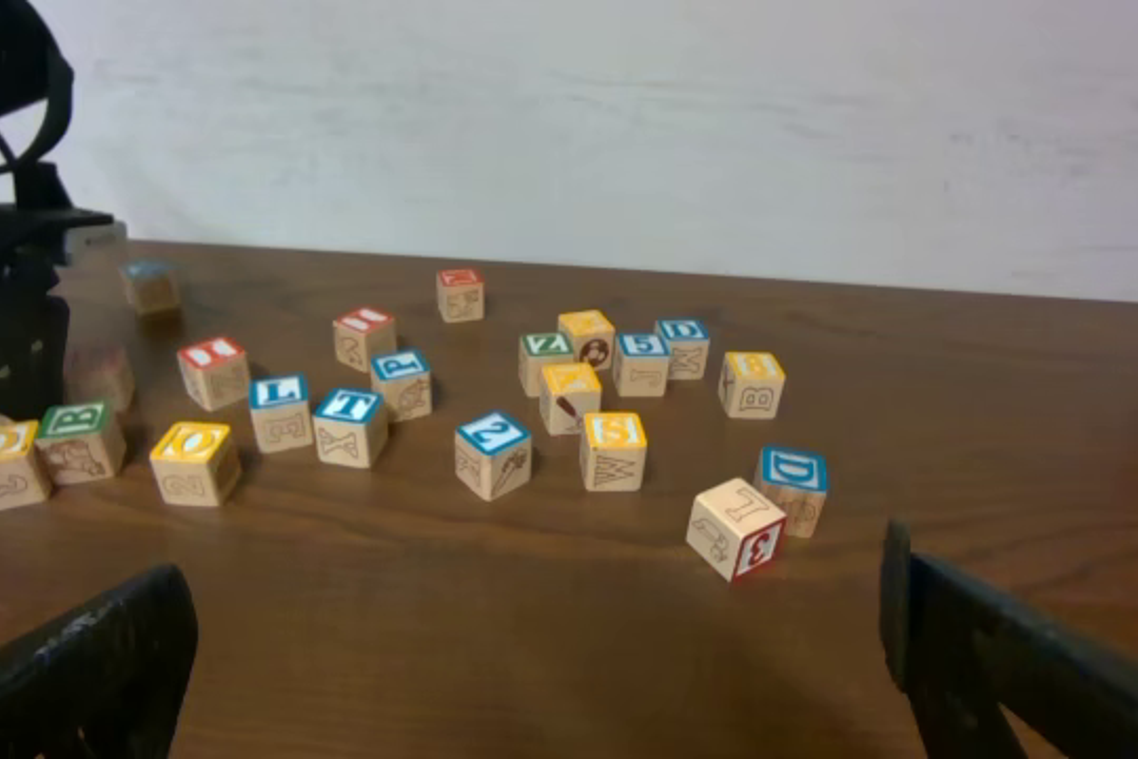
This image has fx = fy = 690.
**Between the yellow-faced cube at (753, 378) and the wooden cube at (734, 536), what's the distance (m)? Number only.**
0.132

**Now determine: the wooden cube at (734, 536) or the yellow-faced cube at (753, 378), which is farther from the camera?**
yellow-faced cube

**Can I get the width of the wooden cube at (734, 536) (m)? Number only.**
0.044

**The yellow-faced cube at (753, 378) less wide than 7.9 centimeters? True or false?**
true

